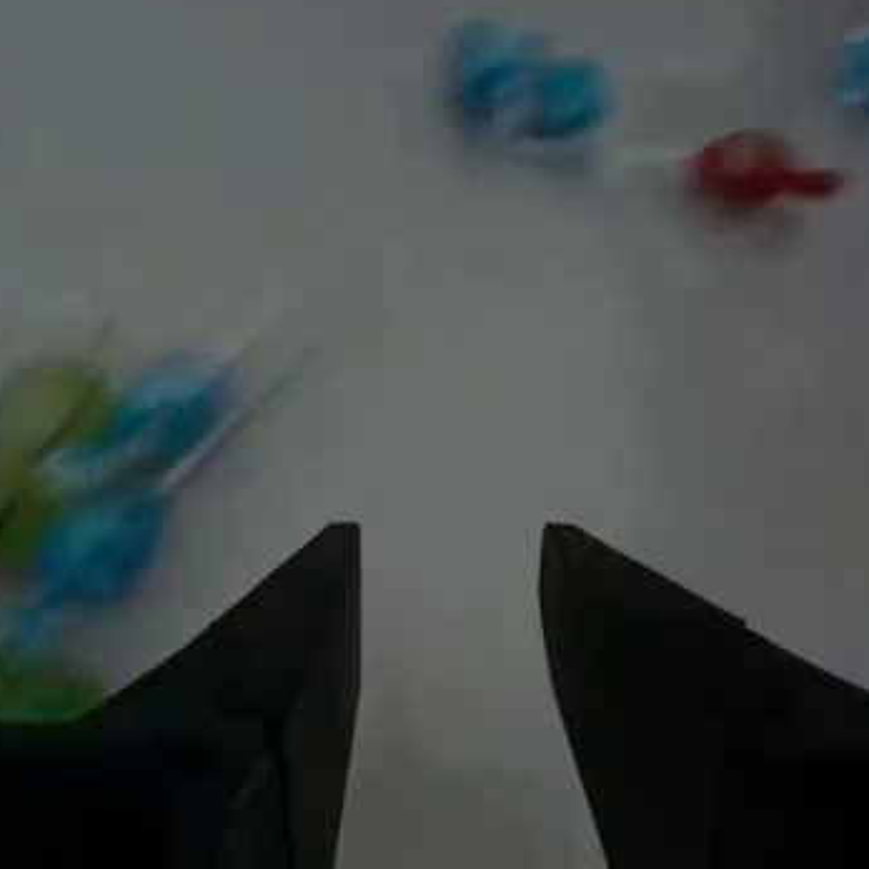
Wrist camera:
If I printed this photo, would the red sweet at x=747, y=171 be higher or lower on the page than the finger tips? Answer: The red sweet at x=747, y=171 is higher in the photo.
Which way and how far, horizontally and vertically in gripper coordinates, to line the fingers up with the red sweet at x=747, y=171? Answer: You'd move 8.7 cm to the right and 4.5 cm up.
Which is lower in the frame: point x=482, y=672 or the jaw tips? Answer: Point x=482, y=672 is lower in the frame.
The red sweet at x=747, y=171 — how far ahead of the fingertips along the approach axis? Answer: Something like 13.4 cm.
